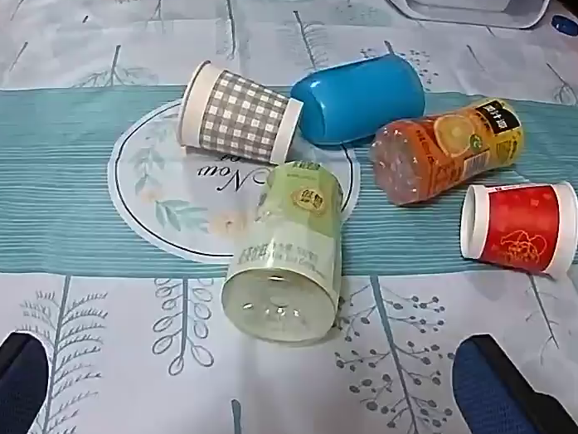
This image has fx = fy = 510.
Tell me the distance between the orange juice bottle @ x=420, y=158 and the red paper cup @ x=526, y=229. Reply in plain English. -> The 3D distance between the orange juice bottle @ x=420, y=158 and the red paper cup @ x=526, y=229 comes to 0.091 m.
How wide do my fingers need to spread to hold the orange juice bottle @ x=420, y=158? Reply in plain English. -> To grasp the orange juice bottle @ x=420, y=158, the gripper must open about 0.055 m.
